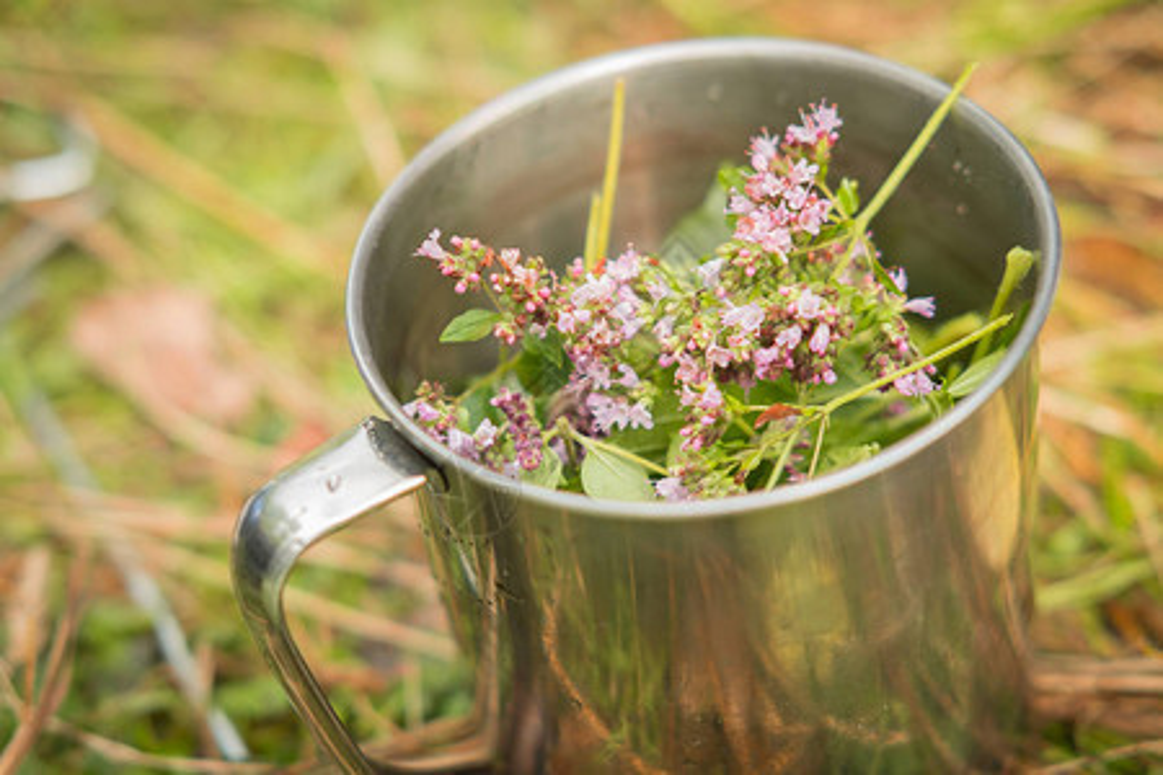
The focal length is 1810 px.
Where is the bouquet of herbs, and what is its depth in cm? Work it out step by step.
Location: (709, 339)
Edge pixels: (404, 406), (1029, 262)
Span in the image = √((1029 − 404)² + (406 − 262)²) = 641 px
True span ≈ 6.9 cm
Depth = focal length × true span ÷ span in the image = 1810 × 6.9 ÷ 641 = 19.5 cm
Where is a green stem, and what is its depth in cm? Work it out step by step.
Location: (905, 164)
Edge pixels: (838, 272), (975, 63)
Span in the image = √((975 − 838)² + (272 − 63)²) = 250 px
True span ≈ 2.9 cm
Depth = focal length × true span ÷ span in the image = 1810 × 2.9 ÷ 250 = 21.0 cm
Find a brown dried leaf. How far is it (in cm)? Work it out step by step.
Location: (164, 352)
Edge pixels: (83, 306), (251, 404)
Span in the image = √((251 − 83)² + (404 − 306)²) = 194 px
True span ≈ 3.8 cm
Depth = focal length × true span ÷ span in the image = 1810 × 3.8 ÷ 194 = 35.5 cm
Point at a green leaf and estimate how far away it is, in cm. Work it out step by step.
Location: (699, 231)
Edge pixels: (670, 264), (724, 192)
Span in the image = √((724 − 670)² + (264 − 192)²) = 90 px
True span ≈ 1.1 cm
Depth = focal length × true span ÷ span in the image = 1810 × 1.1 ÷ 90 = 22.1 cm
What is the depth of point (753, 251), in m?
0.191
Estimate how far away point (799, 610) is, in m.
0.189
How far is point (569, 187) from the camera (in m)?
0.230
